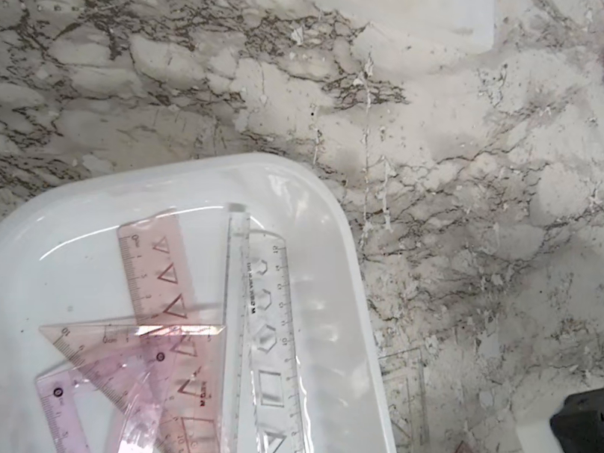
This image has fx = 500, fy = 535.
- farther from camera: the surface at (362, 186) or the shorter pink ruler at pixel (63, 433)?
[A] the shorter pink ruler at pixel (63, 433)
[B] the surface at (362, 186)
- [B]
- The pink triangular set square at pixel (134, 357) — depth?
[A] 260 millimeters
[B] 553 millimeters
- [A]
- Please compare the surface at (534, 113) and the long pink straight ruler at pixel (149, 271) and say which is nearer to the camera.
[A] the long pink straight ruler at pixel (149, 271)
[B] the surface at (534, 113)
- [A]
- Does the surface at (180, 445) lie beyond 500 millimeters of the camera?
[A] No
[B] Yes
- [A]
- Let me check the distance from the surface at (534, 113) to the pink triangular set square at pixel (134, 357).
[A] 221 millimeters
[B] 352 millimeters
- [B]
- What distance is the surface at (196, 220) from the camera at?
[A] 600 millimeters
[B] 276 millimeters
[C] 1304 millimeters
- [B]
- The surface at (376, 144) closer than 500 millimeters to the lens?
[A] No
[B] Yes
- [B]
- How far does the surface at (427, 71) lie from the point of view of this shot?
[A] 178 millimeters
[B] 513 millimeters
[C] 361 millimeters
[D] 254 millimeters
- [C]
